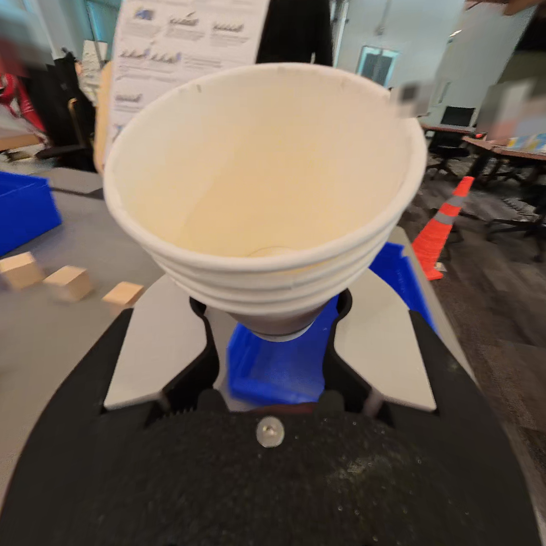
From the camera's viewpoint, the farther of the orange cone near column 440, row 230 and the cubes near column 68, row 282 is the orange cone.
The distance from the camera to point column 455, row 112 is 375 centimetres.
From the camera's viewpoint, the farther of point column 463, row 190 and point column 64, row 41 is point column 64, row 41.
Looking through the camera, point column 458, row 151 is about 377 centimetres away.
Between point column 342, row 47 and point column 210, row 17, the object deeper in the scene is point column 342, row 47.
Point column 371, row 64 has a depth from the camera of 129 centimetres.
